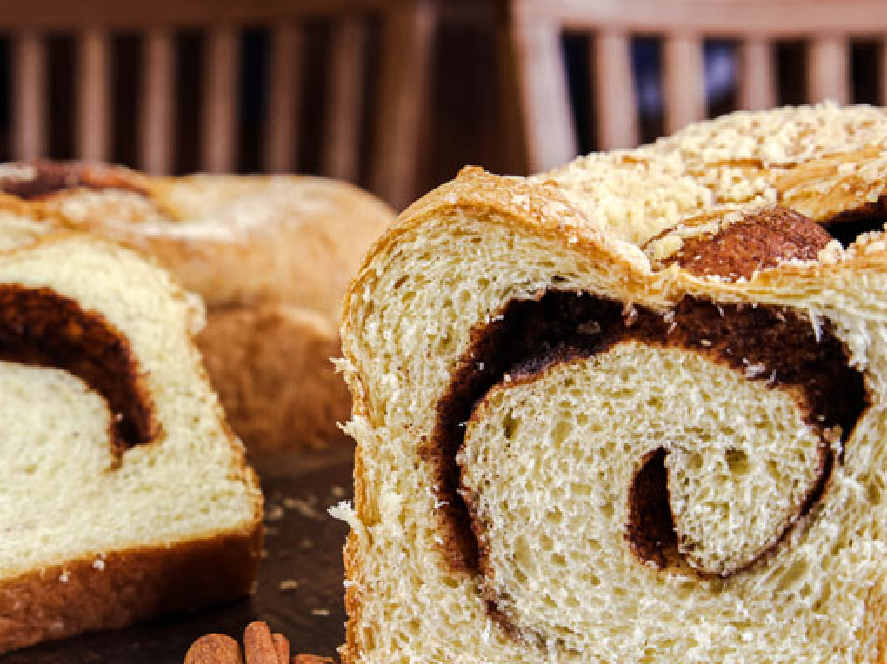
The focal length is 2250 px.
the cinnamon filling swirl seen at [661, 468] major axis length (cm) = 8
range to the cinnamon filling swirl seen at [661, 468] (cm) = 44
